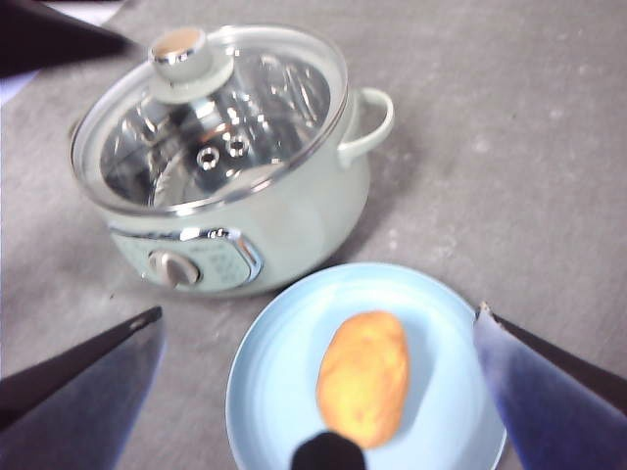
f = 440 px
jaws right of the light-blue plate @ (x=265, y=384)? yes
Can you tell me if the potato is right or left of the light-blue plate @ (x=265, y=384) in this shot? right
